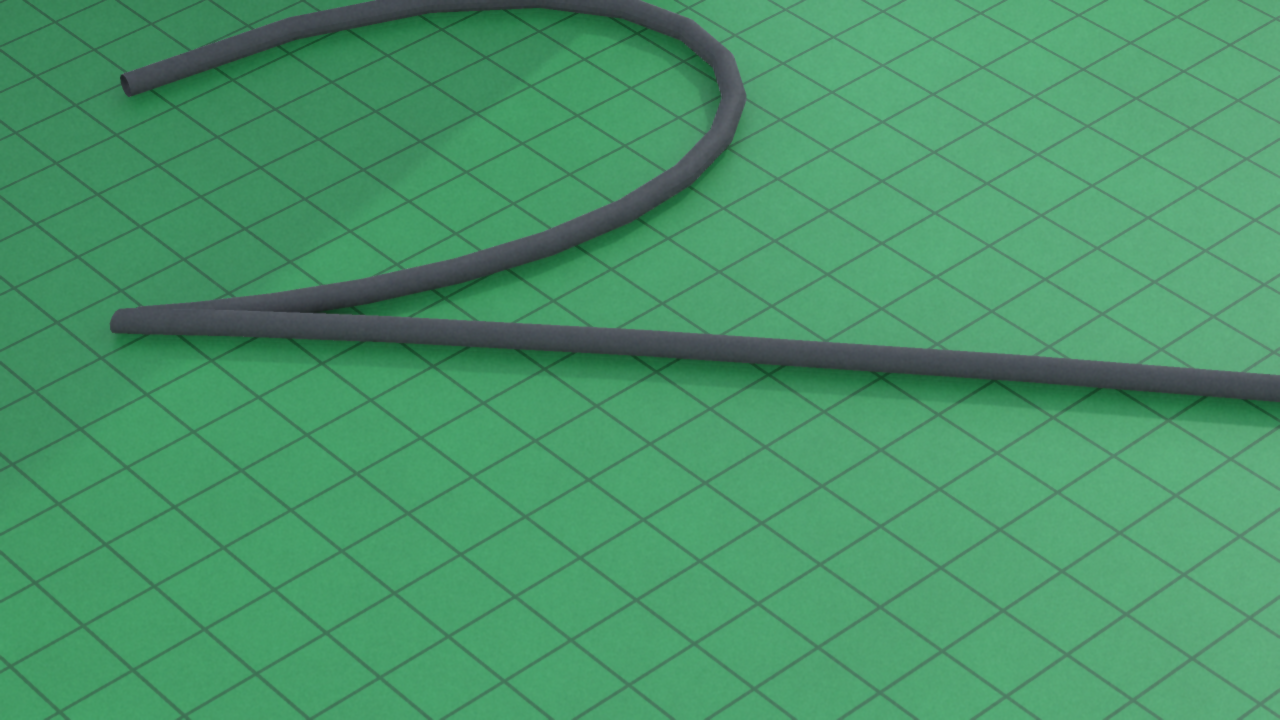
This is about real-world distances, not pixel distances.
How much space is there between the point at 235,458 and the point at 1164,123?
0.581ft

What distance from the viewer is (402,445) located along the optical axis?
52.2 centimetres

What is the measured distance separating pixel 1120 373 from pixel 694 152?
9.0 centimetres

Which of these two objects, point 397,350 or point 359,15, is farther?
point 359,15

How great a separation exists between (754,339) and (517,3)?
111 mm

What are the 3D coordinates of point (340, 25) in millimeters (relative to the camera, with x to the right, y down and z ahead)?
(-54, -61, 612)

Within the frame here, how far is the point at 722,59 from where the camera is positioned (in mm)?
598

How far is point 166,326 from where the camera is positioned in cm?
54.2

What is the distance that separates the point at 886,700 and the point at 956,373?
7.3cm

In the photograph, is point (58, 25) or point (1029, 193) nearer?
point (1029, 193)

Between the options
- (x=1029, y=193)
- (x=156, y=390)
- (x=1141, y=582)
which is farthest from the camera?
(x=1029, y=193)

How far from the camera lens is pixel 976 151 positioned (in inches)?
22.91

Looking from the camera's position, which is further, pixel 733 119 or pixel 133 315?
pixel 733 119

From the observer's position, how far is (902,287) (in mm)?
552

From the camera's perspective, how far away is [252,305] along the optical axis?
544 mm

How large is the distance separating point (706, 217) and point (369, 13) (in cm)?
8.5

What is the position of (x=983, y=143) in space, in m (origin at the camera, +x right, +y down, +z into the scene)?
(0.060, -0.038, 0.584)

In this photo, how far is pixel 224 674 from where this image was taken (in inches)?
19.01

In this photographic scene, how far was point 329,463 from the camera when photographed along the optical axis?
0.519 metres

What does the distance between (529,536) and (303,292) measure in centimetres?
6.7

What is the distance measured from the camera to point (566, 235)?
558 mm

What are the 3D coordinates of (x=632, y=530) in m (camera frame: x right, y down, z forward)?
(-0.001, 0.026, 0.506)

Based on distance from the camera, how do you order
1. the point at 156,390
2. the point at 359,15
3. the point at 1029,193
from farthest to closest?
the point at 359,15, the point at 1029,193, the point at 156,390
